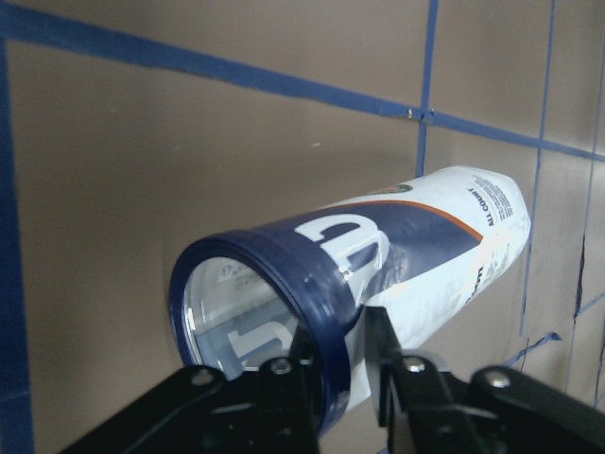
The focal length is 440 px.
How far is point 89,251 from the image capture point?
15.8 cm

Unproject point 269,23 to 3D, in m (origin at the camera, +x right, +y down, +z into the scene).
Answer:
(-0.019, -0.093, 0.202)

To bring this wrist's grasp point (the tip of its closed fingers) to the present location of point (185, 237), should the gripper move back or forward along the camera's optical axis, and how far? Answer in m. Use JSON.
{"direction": "forward", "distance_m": 0.026}

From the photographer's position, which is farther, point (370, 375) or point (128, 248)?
point (128, 248)

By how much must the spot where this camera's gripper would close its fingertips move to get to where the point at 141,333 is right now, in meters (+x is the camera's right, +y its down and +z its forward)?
(-0.079, 0.005, 0.017)

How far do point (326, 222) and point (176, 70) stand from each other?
8.5 centimetres

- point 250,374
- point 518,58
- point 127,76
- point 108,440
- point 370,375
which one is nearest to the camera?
point 108,440

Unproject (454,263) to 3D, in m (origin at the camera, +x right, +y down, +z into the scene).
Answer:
(0.060, 0.016, 0.185)

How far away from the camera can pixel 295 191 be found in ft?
0.74

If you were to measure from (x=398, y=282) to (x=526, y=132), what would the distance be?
35.6 cm

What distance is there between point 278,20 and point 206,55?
0.04 metres

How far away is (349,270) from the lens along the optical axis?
0.475 feet

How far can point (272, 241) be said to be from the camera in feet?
0.46

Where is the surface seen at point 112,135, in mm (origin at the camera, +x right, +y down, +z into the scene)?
(-71, -32, 159)

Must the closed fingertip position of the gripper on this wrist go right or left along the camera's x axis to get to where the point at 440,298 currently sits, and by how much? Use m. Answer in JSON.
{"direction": "right", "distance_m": 0.041}

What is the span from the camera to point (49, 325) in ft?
0.50

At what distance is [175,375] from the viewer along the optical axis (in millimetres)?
110

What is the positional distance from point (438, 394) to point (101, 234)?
0.13 m

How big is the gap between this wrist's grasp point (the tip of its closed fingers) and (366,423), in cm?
17.2

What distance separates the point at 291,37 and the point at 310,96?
30 mm

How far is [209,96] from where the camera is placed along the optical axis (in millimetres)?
185

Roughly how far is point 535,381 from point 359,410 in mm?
208

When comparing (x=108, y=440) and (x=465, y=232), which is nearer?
(x=108, y=440)

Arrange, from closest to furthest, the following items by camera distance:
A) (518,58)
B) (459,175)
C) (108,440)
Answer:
(108,440) → (459,175) → (518,58)

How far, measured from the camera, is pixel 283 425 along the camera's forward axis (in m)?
0.08

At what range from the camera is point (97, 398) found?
0.548ft

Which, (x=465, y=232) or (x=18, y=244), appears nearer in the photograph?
(x=18, y=244)
